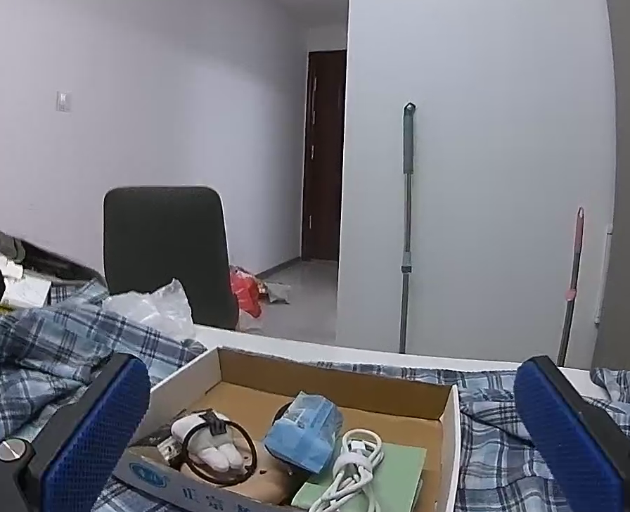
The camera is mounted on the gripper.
> Please determine how far apart the surface at [70, 42] and the surface at [14, 160] are. (Unit: m) Reply in plain English.
I'd say 0.61 m.
> Please determine how far apart the surface at [291, 235] and the surface at [351, 24] are. (Unit: m) Reply in plain English.
I'd say 2.92 m.
> Please determine how far apart the surface at [603, 259] and the surface at [150, 138] are. (Unit: m) Reply in plain English.
I'd say 2.26 m.
> Tell me the distance from the viewpoint to the surface at [150, 138]. (Unit: m) Reply in plain English.
2.24 m or so.
> Camera distance of the surface at [603, 259] (m)? Reply in plain English.
1.20 m or so.
> please estimate depth for the surface at [291, 235]
(Unit: m) Reply in plain English.
Close to 4.21 m.
> The surface at [70, 42] — depth (m)? Reply in plain English.
That's 1.58 m.
